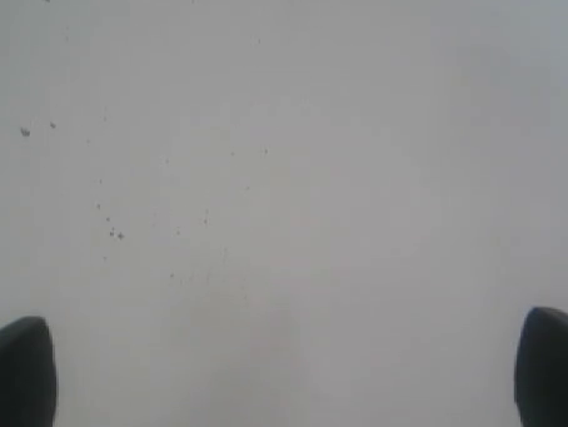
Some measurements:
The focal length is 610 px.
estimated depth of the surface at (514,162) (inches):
28
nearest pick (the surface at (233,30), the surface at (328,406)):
surface at (233,30)
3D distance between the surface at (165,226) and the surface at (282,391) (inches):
9
